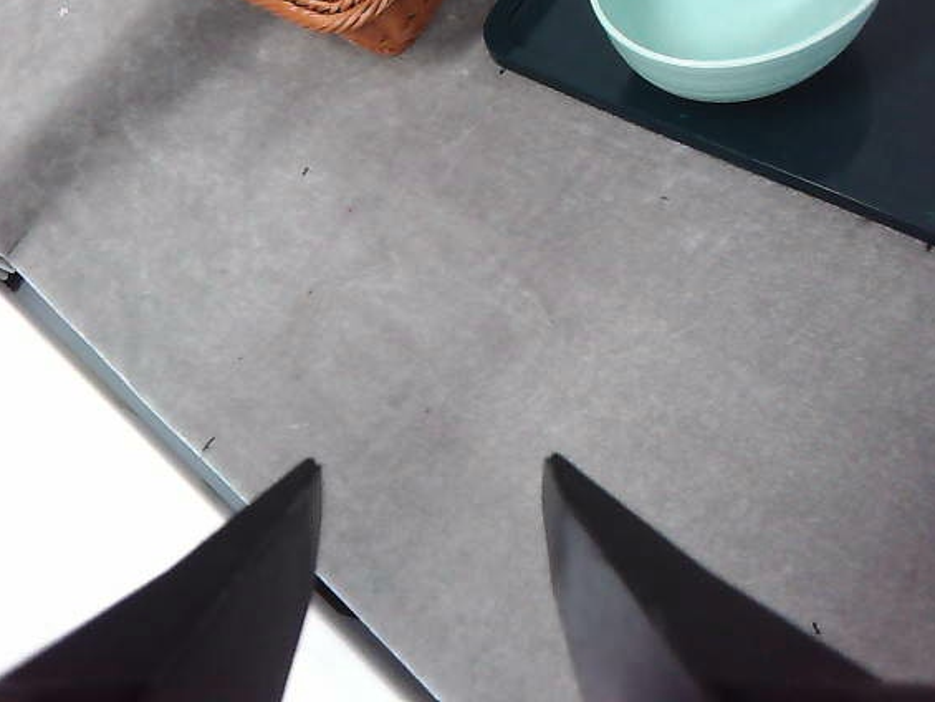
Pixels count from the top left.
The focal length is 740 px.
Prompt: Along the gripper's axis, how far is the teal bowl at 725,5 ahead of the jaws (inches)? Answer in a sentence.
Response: In the gripper's forward direction, the gap from the tips to the teal bowl at 725,5 measures 11 inches.

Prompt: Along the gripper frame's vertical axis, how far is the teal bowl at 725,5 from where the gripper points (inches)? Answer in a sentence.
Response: In the gripper's own frame, the vertical correction needed to align with the teal bowl at 725,5 is 3 inches up.

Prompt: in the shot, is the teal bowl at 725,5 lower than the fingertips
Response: No.

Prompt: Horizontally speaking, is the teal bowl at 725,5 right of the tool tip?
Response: Yes

